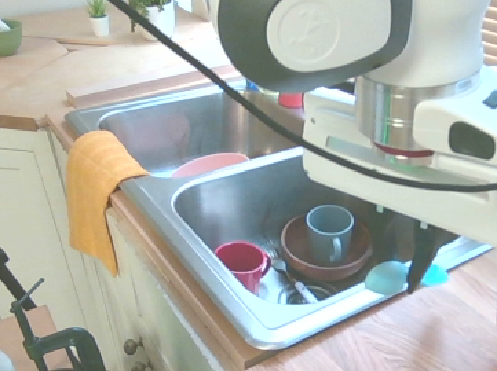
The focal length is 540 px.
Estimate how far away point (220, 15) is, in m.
0.301
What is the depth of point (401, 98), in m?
0.355
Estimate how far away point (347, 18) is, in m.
0.293
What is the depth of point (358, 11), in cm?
29.2
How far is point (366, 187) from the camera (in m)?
0.457
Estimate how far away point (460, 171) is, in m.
0.390
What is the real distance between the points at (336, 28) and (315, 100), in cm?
16.3
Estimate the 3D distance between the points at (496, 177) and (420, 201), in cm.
7.2
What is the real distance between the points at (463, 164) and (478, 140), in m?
0.026
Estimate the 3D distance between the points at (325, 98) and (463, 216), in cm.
14.8
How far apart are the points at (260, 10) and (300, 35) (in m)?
0.025
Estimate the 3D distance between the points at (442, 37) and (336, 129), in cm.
12.9
